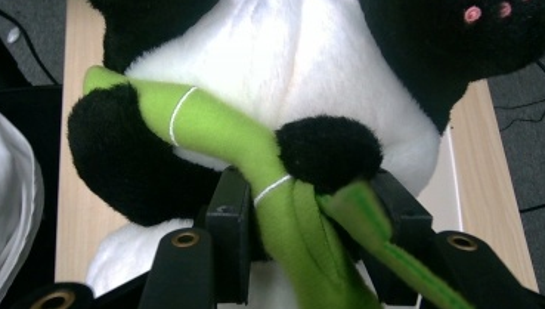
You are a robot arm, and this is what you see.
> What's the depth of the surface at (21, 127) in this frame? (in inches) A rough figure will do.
19 inches, roughly.
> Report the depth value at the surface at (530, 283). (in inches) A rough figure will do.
Looks like 17 inches.
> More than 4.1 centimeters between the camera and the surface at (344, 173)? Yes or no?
yes
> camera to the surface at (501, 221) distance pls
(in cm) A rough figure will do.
Close to 44 centimeters.
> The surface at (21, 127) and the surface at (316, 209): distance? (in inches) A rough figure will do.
Close to 22 inches.
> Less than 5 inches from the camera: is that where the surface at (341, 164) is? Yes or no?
yes
